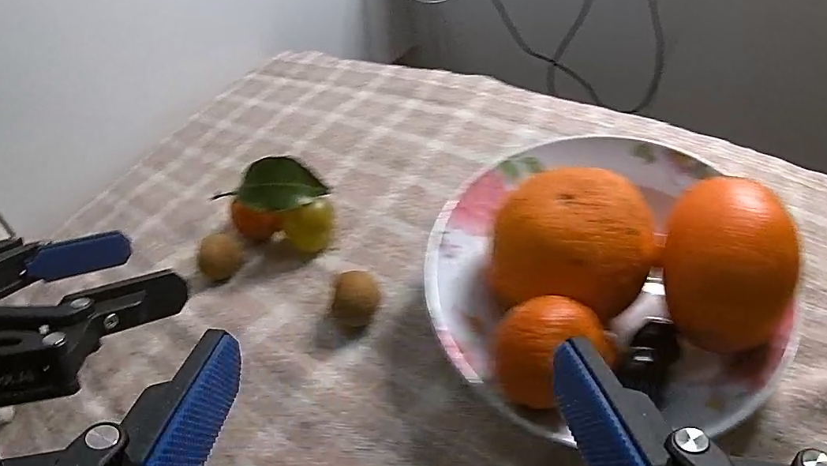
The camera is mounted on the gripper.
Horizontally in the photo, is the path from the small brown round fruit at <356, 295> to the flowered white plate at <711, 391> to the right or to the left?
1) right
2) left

1

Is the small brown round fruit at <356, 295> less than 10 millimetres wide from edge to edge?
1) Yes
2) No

2

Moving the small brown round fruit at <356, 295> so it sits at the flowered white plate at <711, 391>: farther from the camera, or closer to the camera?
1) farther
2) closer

2

